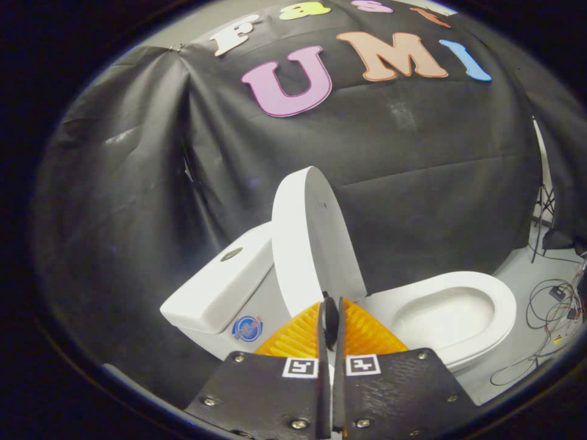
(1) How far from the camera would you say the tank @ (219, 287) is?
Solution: 219 mm
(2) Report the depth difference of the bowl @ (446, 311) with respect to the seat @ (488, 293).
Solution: 87 mm
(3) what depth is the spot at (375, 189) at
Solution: 635 mm
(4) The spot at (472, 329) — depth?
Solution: 243 mm
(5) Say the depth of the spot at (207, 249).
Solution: 593 mm
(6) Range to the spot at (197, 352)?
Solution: 434 mm
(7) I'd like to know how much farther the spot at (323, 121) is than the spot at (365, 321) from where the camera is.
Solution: 509 mm
